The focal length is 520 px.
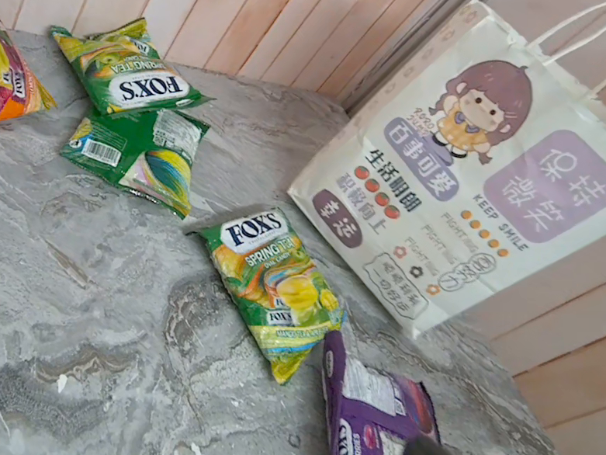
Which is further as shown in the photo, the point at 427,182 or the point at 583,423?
the point at 583,423

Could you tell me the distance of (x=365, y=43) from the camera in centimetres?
88.7

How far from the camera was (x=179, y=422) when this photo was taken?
16.40 inches

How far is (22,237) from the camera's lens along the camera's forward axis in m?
0.390

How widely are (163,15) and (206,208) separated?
0.240m

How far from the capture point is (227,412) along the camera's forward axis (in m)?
0.454

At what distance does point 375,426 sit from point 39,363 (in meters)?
0.303

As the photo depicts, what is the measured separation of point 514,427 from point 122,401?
0.524 metres

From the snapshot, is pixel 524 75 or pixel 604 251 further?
pixel 604 251

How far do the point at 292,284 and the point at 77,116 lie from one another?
0.275 m

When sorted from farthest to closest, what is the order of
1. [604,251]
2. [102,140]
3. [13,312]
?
[604,251] > [102,140] > [13,312]

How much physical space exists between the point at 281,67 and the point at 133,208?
410 millimetres

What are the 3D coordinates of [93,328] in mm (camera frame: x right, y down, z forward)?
(-167, 78, 400)

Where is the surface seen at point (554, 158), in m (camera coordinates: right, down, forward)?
(0.209, -0.062, 0.551)

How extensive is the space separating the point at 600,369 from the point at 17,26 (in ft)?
2.710

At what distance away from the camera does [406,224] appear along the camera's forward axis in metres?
0.633

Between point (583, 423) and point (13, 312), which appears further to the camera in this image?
point (583, 423)

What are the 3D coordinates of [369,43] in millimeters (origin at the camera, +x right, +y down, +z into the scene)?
(98, -279, 894)

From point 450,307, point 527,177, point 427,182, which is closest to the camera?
point 527,177

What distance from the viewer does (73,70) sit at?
53.5cm

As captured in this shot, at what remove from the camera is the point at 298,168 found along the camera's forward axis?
74.6 centimetres

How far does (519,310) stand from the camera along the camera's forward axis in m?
0.881

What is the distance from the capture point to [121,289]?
43.7 centimetres
